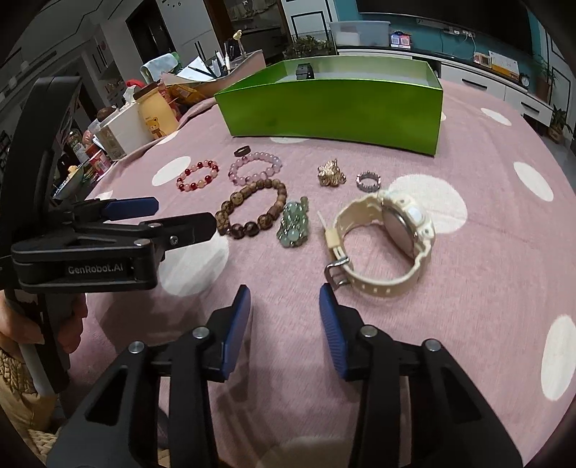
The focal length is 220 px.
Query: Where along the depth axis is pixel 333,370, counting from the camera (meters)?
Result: 0.100 meters.
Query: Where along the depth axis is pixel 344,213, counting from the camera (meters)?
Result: 0.141 meters.
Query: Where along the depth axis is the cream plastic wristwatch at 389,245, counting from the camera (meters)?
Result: 0.138 meters.
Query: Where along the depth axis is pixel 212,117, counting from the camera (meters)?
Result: 0.404 meters.
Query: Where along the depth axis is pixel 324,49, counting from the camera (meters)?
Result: 1.434 meters.
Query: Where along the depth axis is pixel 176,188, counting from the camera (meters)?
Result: 0.255 meters.
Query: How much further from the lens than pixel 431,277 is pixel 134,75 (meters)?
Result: Roughly 2.138 meters farther from the camera.
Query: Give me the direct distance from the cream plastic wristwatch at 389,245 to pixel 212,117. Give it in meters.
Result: 0.428 meters
